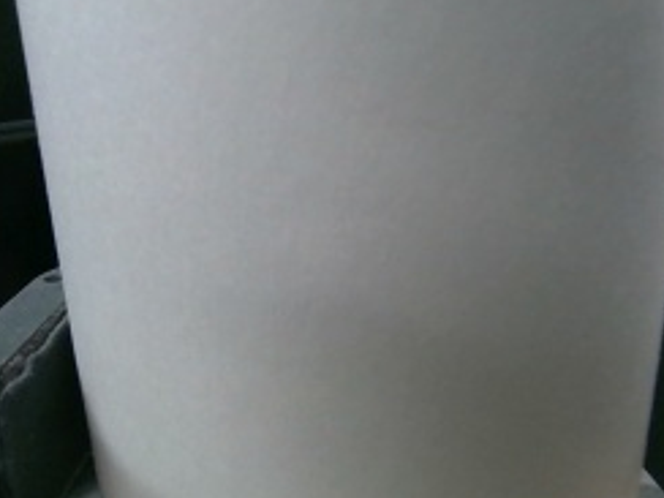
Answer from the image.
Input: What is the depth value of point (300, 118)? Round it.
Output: 5 cm.
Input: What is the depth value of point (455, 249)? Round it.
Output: 5 cm.
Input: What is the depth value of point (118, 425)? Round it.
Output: 7 cm.
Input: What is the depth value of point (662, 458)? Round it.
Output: 8 cm.
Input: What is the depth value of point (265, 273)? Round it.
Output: 5 cm.
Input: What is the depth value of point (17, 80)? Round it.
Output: 117 cm.
